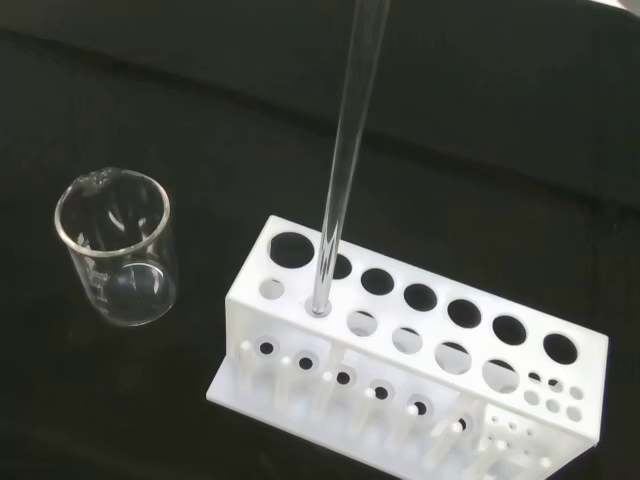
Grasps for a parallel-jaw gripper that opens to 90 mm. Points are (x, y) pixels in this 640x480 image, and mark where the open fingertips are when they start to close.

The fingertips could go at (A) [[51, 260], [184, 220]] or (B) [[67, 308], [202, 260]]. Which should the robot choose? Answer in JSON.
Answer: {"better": "A", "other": "slips"}

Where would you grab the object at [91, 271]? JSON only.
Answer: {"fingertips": [[47, 252], [188, 222]]}

